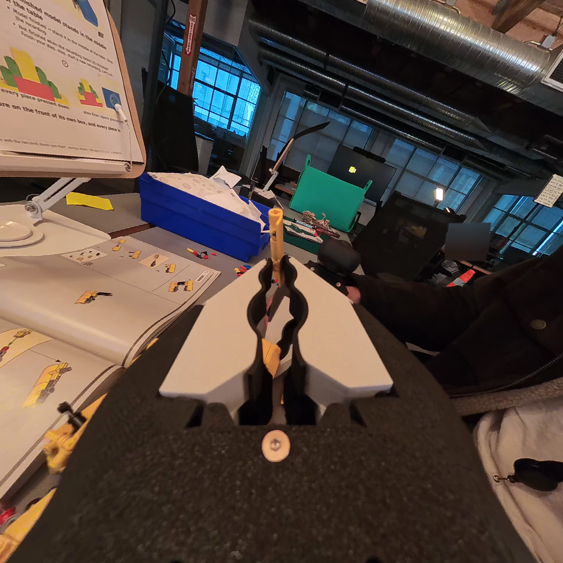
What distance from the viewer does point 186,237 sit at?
546 millimetres

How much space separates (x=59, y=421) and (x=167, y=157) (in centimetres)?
136.5

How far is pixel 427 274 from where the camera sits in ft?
11.012

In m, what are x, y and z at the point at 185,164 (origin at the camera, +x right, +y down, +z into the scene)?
(-0.565, -0.693, 1.395)

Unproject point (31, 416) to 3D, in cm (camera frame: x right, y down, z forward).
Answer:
(-17.0, 9.2, 16.1)

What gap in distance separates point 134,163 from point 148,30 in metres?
5.957

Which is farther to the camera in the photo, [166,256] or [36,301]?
[166,256]

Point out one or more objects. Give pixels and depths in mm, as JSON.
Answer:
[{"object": "blue bin", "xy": [198, 219], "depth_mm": 517}, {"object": "open instruction booklet", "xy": [100, 292], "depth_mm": 281}]

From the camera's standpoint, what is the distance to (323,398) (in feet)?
0.228

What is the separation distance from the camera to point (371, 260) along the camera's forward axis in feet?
4.361

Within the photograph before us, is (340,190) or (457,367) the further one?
(340,190)

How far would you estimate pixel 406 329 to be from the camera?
16.85 inches

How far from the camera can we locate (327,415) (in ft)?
0.192

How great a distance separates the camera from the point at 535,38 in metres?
2.850

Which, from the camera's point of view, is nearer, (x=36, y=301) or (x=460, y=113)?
(x=36, y=301)

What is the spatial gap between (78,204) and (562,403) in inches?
32.49

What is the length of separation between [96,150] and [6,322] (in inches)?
9.56

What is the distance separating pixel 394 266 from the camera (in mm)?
1235
